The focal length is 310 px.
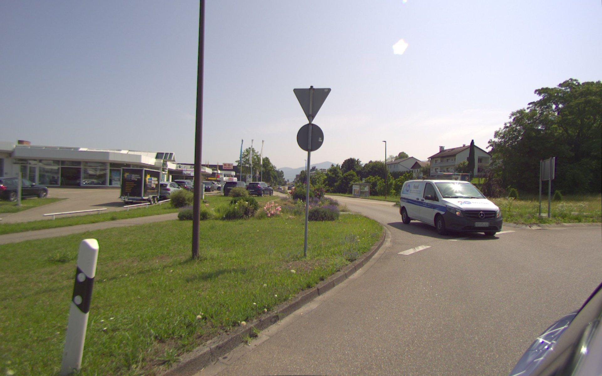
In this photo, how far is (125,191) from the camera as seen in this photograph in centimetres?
2260

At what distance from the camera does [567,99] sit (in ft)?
191

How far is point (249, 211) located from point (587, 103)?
267 feet

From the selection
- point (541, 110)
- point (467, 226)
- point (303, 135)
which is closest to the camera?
point (303, 135)

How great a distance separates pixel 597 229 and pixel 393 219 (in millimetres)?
7541

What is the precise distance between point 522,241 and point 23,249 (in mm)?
13727

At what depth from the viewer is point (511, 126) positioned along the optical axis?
60.3 meters

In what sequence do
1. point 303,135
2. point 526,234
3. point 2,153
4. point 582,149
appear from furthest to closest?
point 582,149 > point 2,153 > point 526,234 > point 303,135

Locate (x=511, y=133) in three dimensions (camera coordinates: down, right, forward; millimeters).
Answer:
(-9286, 40961, 59356)

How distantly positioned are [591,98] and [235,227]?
231 ft

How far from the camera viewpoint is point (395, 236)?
9.71 metres

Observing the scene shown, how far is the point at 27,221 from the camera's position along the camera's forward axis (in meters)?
13.3

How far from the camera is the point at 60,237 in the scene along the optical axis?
9.51 meters

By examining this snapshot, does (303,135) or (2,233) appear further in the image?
(2,233)

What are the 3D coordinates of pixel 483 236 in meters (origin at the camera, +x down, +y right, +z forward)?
(1.59, 5.97, 9.97)

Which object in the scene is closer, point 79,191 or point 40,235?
point 40,235

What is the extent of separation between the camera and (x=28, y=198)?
2203 cm

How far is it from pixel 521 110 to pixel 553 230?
61393 millimetres

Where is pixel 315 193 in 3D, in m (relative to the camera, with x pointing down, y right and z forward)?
(0.67, 1.45, 23.77)

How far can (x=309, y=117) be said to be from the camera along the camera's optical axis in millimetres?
6739

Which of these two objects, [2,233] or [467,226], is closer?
[467,226]

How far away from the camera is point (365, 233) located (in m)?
9.01

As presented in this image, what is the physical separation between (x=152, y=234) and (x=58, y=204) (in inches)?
629
